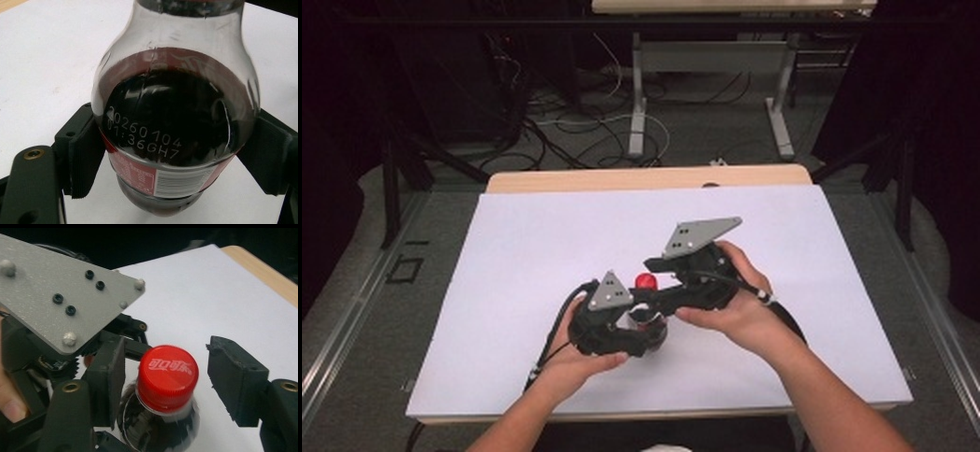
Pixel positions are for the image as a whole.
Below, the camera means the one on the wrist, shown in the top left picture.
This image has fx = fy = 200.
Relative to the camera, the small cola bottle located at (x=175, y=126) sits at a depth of 0.067 m.
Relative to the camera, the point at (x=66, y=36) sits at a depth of 0.325 m.
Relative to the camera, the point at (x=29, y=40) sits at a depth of 0.317 m.
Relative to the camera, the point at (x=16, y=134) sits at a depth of 0.223 m.
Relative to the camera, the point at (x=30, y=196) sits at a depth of 0.054 m.
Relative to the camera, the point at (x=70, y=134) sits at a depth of 0.079 m.
